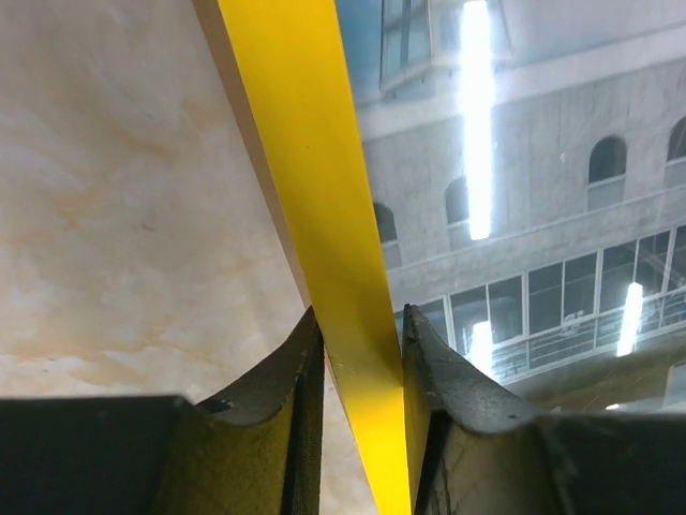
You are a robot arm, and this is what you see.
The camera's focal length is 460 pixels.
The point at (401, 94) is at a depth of 16 centimetres.
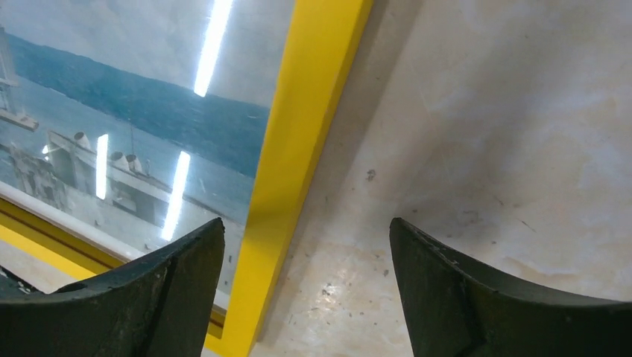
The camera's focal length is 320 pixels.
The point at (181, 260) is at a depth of 10 centimetres.
